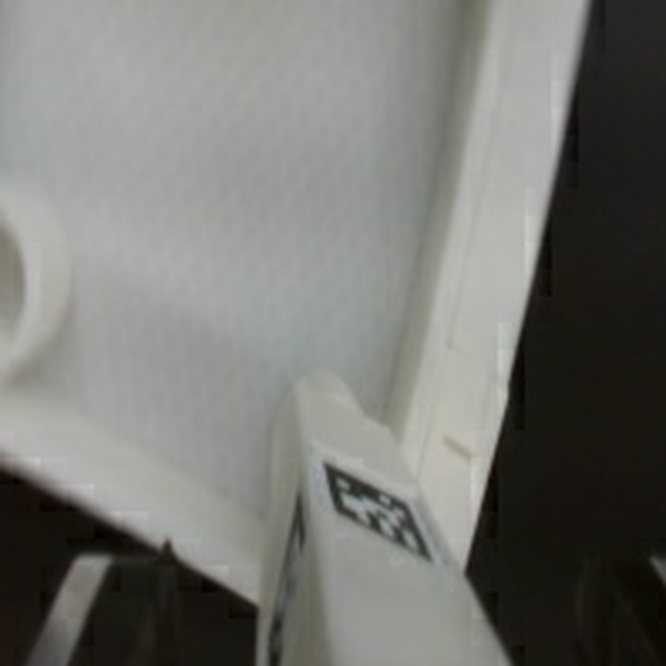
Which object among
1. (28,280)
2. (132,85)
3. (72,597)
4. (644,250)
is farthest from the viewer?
(644,250)

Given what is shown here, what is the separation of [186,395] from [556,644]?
0.148 metres

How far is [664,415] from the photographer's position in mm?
203

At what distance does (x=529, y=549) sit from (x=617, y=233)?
0.073 metres

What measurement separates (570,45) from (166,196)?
0.421 feet

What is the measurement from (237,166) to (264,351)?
0.036 metres

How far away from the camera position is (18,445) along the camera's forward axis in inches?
5.81

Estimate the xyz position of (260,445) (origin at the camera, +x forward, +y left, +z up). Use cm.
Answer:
(18.2, 2.5, -2.2)

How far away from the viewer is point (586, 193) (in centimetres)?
19.2

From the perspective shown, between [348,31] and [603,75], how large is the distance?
9.3 centimetres

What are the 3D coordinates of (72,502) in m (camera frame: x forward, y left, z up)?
(0.177, 0.085, -0.031)

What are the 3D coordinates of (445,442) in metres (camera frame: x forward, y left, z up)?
(0.165, -0.035, -0.019)

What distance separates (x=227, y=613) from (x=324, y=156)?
0.312 ft

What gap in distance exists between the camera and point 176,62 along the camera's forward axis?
0.169 m

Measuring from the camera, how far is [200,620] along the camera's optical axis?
0.608 feet

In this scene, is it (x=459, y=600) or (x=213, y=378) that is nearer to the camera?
(x=459, y=600)

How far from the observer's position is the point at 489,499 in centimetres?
19.6

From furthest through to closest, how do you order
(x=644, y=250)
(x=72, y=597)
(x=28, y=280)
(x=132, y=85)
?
(x=644, y=250), (x=132, y=85), (x=28, y=280), (x=72, y=597)

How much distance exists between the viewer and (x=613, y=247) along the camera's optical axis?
19.5cm

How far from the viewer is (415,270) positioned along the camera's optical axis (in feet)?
0.603

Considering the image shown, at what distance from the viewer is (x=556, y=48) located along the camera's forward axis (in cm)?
16.0

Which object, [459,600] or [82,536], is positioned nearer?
[459,600]
